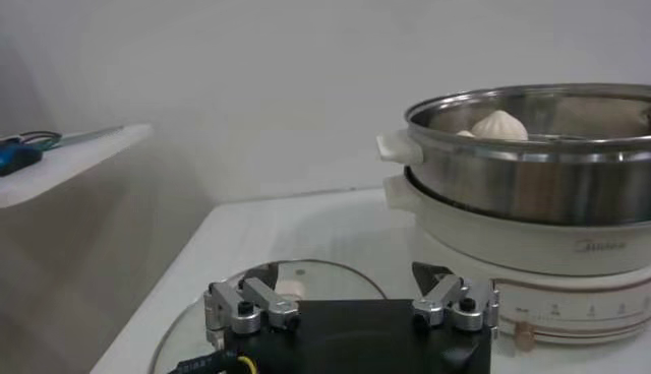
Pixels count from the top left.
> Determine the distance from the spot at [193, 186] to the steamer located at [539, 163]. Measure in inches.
27.1 inches
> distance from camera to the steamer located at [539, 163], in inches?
10.4 inches
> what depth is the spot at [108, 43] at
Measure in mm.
639 millimeters
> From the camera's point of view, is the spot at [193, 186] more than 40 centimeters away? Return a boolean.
true
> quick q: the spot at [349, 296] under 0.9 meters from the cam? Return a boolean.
true
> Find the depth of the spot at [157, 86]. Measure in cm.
67.2 centimeters
